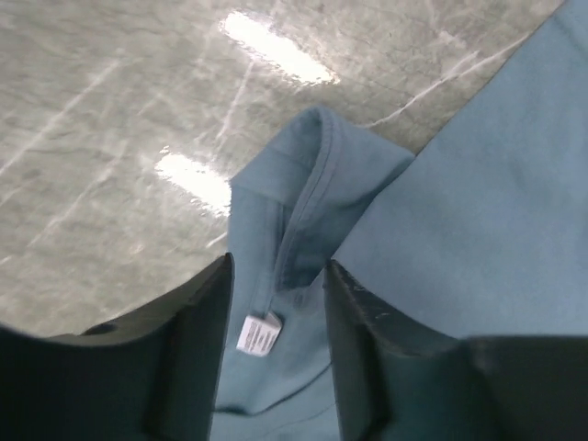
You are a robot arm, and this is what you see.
To get the cloth at <466, 234> to the horizontal middle of the wrist-camera image, which way does it need to be moved sideways?
Answer:
Left.
The cloth at <466, 234> is the destination. Which way should the small white tag be pushed: left or right?
Answer:
Right.
Would the fingertips overshoot the cloth at <466, 234> if the gripper advanced 0.6 inches?
Answer:
No.
Image-space vertical direction of the small white tag relative to the cloth at <466, 234>: up or down?
Answer:
Down.
